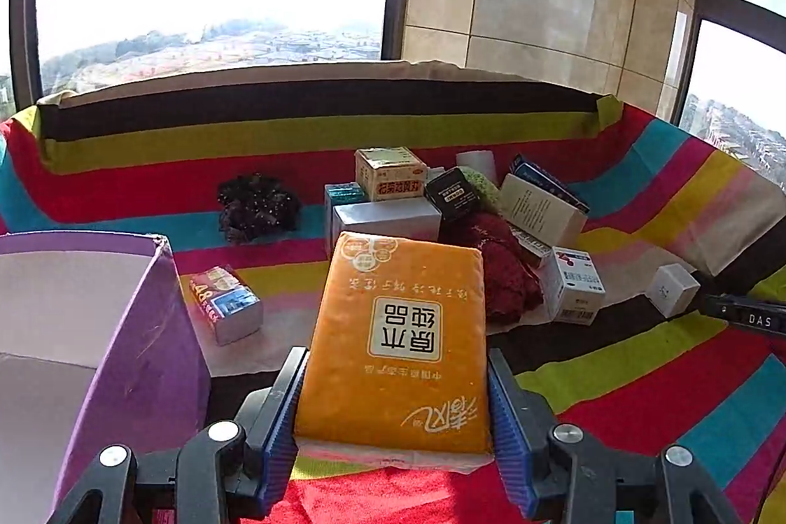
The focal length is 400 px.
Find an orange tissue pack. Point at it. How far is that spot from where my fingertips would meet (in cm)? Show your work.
Where the fingertips would meet: at (396, 355), depth ≈ 13.1 cm
Orange tissue pack: at (394, 388), depth ≈ 9.6 cm
Ahead = object depth − fingertip depth = 9.6 − 13.1 = -3.5 cm
Right of the fingertips ≈ 0.0 cm
Down from the fingertips ≈ 0.0 cm
Straight-line distance = √(ahead² + right² + down²) = √((-3.5)² + 0.0² + 0.0²) = 3.5 cm
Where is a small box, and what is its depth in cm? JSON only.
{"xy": [674, 288], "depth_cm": 32.0}
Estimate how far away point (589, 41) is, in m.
0.78
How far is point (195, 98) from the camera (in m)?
0.39
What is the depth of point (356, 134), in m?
0.44
